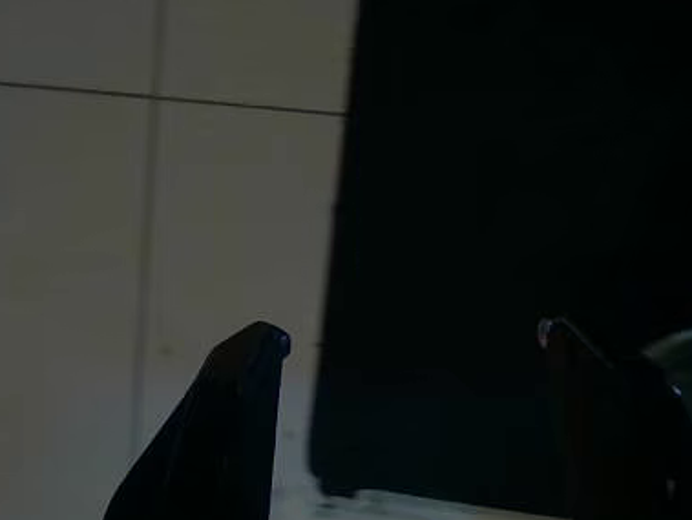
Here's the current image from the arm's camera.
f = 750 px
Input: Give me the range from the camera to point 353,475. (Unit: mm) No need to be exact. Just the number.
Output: 703
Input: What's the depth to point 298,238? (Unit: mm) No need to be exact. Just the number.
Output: 700
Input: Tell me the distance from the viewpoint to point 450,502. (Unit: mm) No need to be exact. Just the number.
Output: 681
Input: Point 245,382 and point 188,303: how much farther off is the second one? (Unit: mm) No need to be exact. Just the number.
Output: 651
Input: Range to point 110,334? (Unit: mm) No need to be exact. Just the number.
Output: 764
